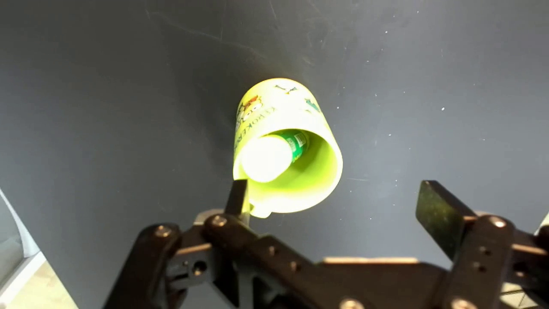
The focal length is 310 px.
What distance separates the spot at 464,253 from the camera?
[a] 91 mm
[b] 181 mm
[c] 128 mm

[a]

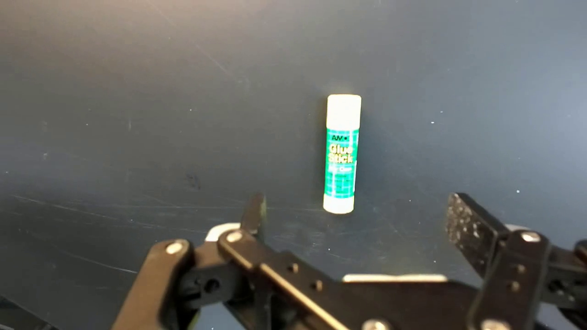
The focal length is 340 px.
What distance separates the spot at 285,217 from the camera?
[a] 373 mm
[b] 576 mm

[a]

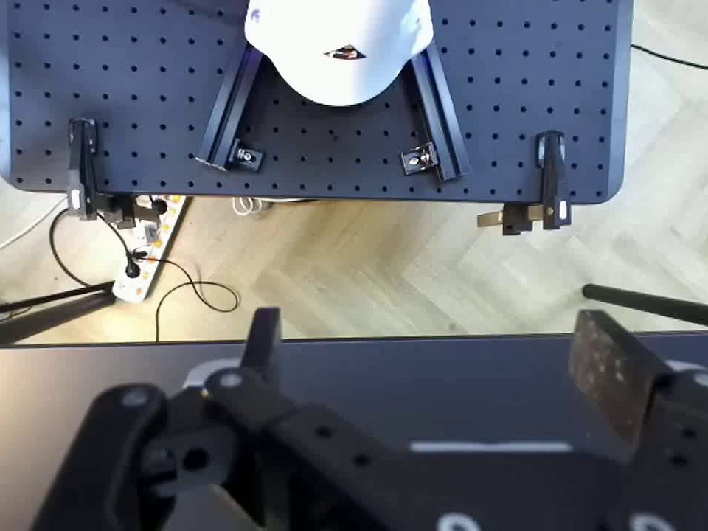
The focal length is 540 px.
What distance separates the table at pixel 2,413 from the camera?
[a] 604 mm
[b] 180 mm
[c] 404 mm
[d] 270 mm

[a]

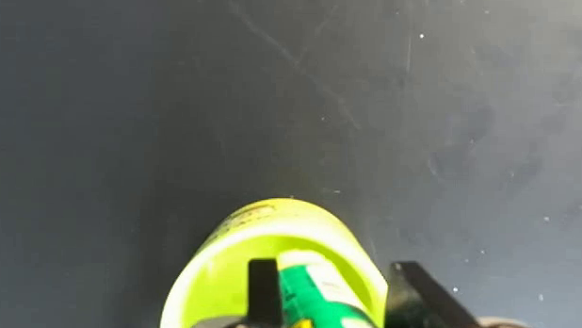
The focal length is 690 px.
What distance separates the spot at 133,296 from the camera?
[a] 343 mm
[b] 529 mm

[a]

